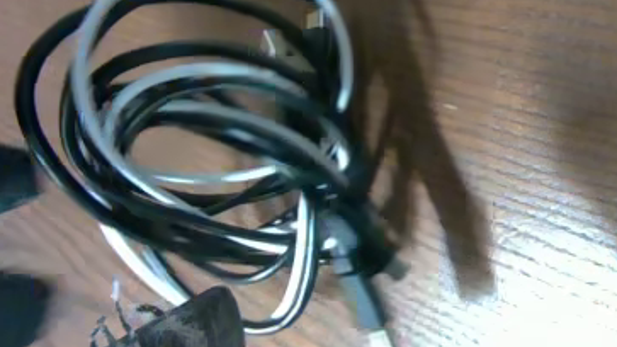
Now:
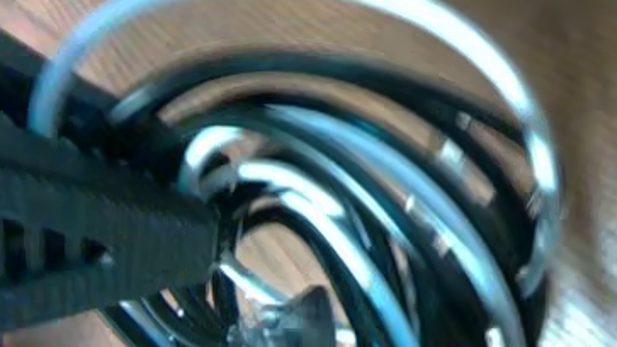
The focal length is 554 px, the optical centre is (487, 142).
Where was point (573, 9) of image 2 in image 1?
[387, 7]
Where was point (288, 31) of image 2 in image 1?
hidden
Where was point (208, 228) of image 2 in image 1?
on the gripper
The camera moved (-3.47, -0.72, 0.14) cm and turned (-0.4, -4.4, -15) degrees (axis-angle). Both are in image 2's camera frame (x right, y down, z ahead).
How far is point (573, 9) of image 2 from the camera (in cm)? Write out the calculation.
In image 1: (387, 7)
Lens distortion: small
Corrected for the turn = (387, 7) rotated by (0.4, 4.4, 15) degrees = (468, -12)
Disparity in x = 468 − 573 = -105 px
Pixels from centre = 468 − 487 = -19 px
Depth = (focal length × move right − pixels from centre × move ahead) ÷ disparity = (554 × (-3.47) − (-19) × 0.14) ÷ (-105) = (-1922.38 − (-2.66)) ÷ (-105) = -1919.72 ÷ (-105) = 18.3 cm
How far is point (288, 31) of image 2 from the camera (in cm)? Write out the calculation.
In image 1: hidden, so can't triangulate
Depth by eye ≈ 25.5 cm
